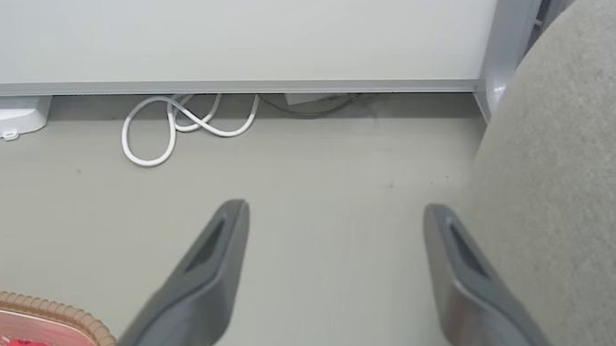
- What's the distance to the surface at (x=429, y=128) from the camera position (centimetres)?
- 64.4 centimetres
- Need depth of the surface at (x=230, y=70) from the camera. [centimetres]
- 60.3 centimetres
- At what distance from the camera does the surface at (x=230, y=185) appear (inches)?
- 23.0 inches
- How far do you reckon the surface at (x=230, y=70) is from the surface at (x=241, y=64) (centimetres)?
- 1.8 centimetres
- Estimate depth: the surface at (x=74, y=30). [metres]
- 0.576 metres
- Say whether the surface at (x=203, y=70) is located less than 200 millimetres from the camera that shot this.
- no
